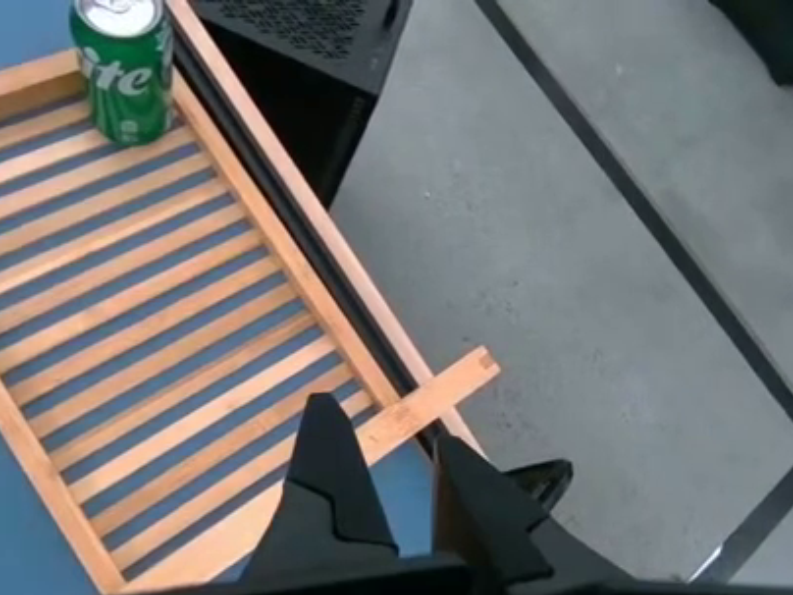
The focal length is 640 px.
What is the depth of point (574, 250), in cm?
167.3
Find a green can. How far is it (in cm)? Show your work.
Location: (124, 105)
Opposite edges: (83, 72), (169, 72)
Size in pixels = 169 - 83 = 86 px
Real size ≈ 5.7 cm
Depth = focal length · real size / size in pixels = 640 · 5.7 / 86 = 42.4 cm
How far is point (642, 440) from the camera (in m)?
1.55
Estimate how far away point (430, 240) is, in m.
1.56
